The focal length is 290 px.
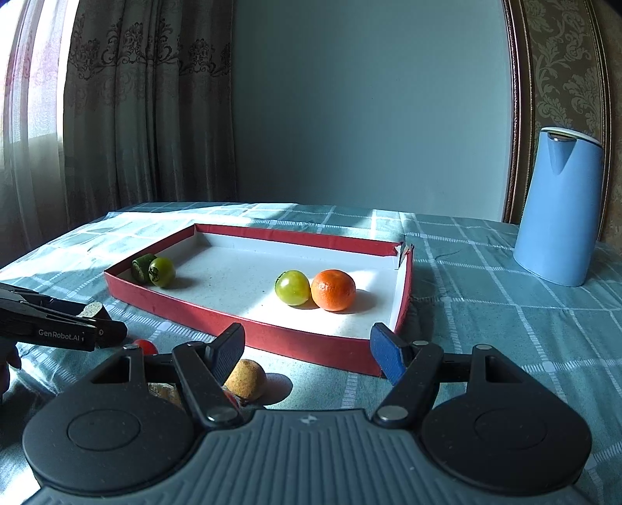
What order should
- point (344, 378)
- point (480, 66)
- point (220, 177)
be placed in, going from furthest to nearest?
point (220, 177) > point (480, 66) > point (344, 378)

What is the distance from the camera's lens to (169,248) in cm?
38.4

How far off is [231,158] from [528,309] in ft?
4.50

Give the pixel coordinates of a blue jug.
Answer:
(560, 209)

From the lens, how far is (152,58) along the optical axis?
811 millimetres

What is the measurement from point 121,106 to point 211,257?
81.6 centimetres

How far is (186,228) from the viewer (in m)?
0.42

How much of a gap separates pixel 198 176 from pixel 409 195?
0.92 m

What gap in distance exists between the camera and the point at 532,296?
0.942 ft

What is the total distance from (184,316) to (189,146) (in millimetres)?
1152

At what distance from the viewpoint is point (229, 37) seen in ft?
3.64

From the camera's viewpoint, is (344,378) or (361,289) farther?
(361,289)

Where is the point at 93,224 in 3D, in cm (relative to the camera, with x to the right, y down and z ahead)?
(-53.6, -8.5, 58.4)

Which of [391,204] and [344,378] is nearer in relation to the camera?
[344,378]

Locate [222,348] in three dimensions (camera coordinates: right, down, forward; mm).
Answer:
(-32, 34, 104)

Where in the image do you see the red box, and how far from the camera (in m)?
(272, 337), 0.212 m

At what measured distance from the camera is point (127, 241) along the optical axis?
463mm

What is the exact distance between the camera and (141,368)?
0.07m

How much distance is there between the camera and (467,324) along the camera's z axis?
0.25 meters
